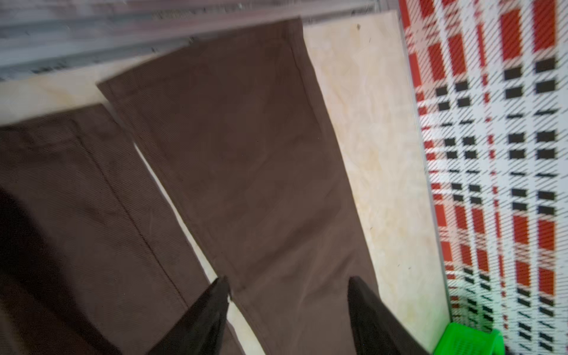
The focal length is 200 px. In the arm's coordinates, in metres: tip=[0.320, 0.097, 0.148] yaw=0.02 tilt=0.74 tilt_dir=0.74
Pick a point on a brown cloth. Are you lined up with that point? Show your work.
Brown cloth: pixel (222, 111)
Where the gripper would land, going straight down: (213, 226)
Gap right in the picture: about 0.008 m
Gap up in the picture: about 0.112 m
Picture right, in the arm's axes = (cos(yaw), sin(yaw)) = (cos(0.02), sin(0.02)) = (1.000, 0.020)
Picture up, in the arm's axes = (-sin(yaw), cos(yaw)) = (-0.020, 1.000)
Move = gap right * picture right + gap up * picture up = 0.008 * (1.000, 0.020) + 0.112 * (-0.020, 1.000) = (0.006, 0.112) m
Target = tip + move = (0.320, 0.097) + (0.006, 0.112) = (0.326, 0.209) m
Length of the move = sqrt(0.006^2 + 0.112^2) = 0.112 m
Lined up (within 0.02 m)? 0.112 >= 0.02, so no
